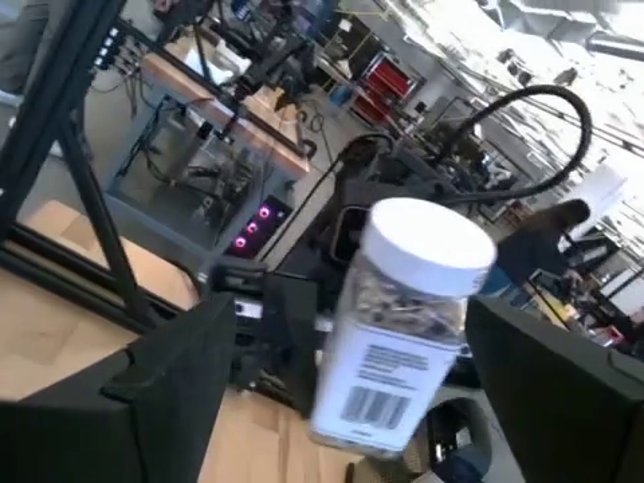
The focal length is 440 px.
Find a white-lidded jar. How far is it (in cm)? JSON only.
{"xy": [425, 256], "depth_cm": 14.6}
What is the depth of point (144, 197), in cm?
212.6
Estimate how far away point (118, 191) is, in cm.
202.3
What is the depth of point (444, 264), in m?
0.146
